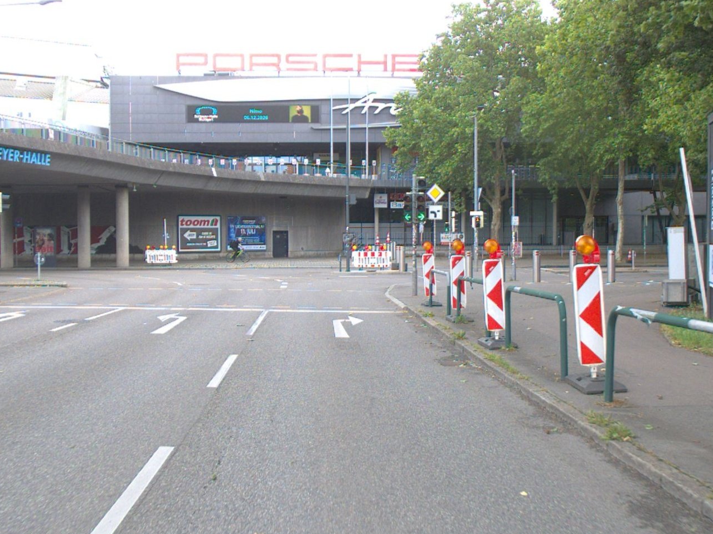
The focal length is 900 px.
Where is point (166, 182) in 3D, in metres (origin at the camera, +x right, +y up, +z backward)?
(-12.82, 5.46, -60.46)

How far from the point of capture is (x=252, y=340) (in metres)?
14.9

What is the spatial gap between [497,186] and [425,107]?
350 inches

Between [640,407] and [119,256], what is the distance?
2118 inches

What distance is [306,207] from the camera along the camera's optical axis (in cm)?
7564

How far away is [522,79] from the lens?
62877mm

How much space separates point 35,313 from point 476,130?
4572 cm

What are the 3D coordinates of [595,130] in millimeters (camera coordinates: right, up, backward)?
(15343, 8365, -57954)

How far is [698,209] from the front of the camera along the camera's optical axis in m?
16.0

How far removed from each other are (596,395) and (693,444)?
2.33 metres

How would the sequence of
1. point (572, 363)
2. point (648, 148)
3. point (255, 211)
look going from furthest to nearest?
point (255, 211) → point (648, 148) → point (572, 363)

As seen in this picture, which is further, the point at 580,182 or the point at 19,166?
the point at 580,182

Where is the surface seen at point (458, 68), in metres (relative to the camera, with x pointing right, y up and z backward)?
(7.20, 13.41, -63.52)

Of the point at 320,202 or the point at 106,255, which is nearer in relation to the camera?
the point at 106,255

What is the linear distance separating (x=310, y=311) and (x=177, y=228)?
47.9m

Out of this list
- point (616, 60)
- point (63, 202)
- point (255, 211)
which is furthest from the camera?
point (255, 211)

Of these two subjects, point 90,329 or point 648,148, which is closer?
point 90,329

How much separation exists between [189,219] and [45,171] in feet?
65.8

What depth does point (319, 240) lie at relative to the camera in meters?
76.5

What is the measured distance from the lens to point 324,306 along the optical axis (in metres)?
24.0

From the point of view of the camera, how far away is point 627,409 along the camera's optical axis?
26.7 feet

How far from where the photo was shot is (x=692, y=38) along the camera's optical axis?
63.8 ft

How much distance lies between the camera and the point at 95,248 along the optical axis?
6739 centimetres
